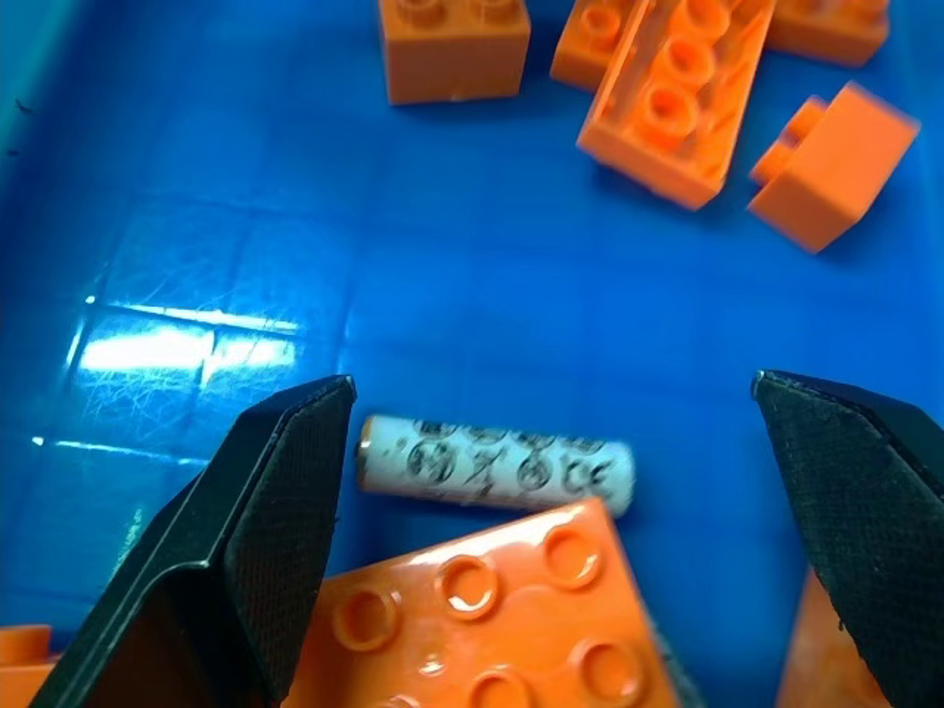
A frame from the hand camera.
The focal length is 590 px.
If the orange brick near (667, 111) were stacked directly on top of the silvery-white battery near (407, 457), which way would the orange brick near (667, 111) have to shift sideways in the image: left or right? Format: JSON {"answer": "left"}
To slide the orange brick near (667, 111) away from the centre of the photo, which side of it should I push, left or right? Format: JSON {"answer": "left"}
